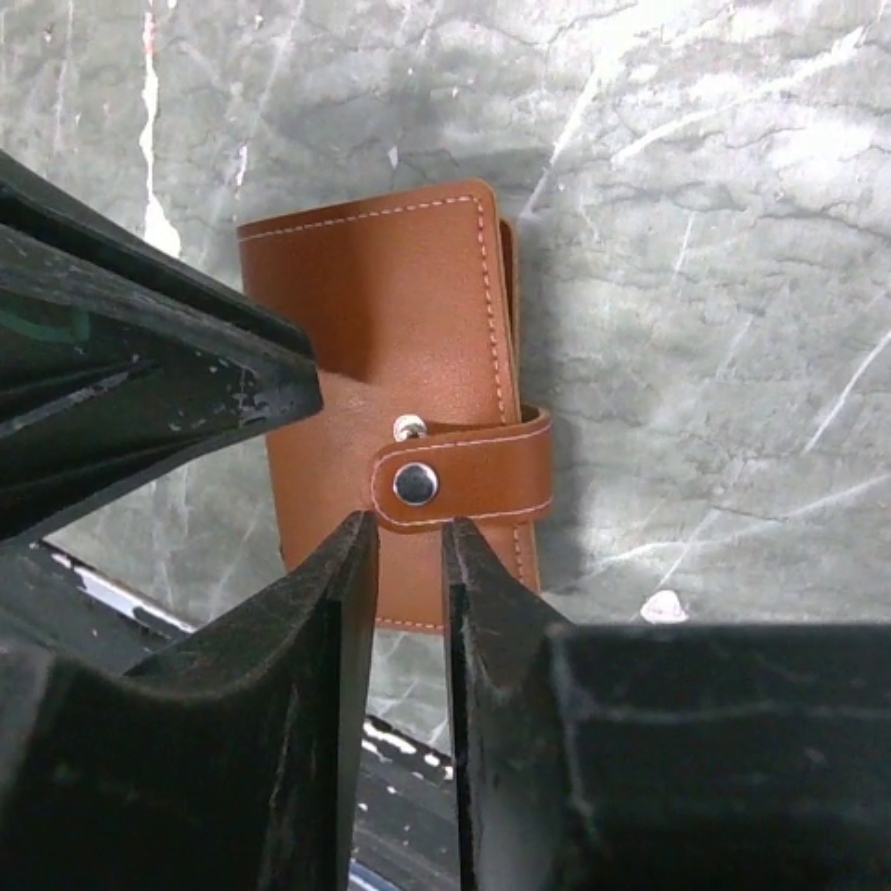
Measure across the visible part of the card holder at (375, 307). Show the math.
Real size: about 10.3 cm
Opposite edges: (374, 197), (436, 633)
Apparent size = sqrt((436 - 374)^2 + (633 - 197)^2) = 440 px
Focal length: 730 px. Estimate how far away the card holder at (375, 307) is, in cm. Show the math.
Depth = focal length * real size / apparent size = 730 * 10.3 / 440 = 17.1 cm
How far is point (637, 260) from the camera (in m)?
0.15
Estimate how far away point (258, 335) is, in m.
0.16
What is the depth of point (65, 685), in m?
0.03
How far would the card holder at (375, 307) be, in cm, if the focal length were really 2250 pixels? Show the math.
Depth = focal length * real size / apparent size = 2250 * 10.3 / 440 = 52.7 cm
